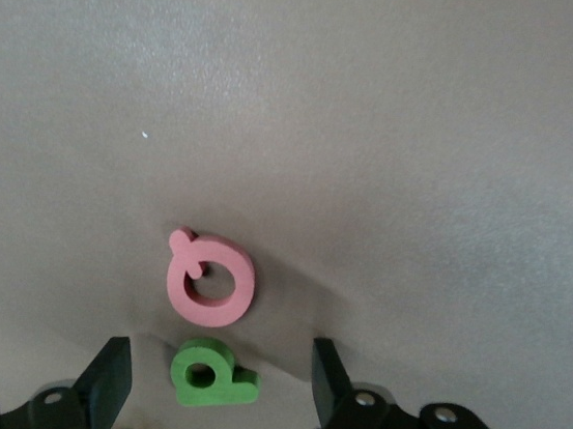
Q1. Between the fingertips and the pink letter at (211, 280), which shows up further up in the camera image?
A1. the pink letter at (211, 280)

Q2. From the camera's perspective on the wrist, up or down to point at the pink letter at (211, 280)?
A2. up

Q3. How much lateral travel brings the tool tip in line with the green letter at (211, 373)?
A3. 0.3 centimetres left

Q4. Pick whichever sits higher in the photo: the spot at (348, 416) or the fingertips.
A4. the fingertips

